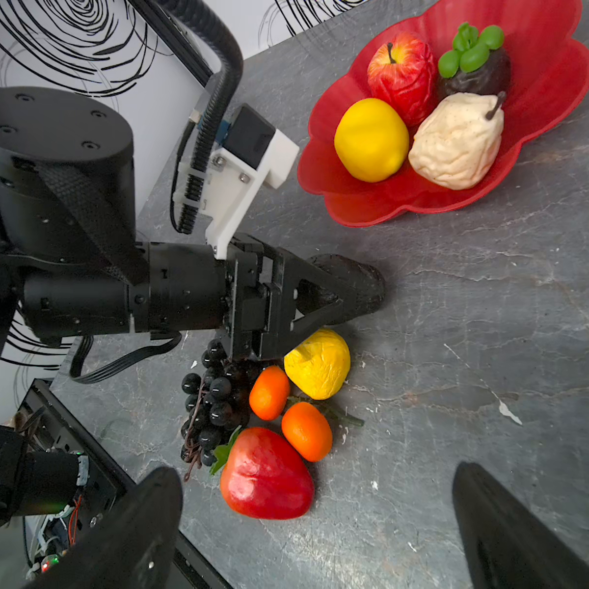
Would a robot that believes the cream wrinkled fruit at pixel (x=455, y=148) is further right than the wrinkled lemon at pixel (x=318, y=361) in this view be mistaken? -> no
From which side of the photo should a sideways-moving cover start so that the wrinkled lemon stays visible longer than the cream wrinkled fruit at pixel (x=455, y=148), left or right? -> right
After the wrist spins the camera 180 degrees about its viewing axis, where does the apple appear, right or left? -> left
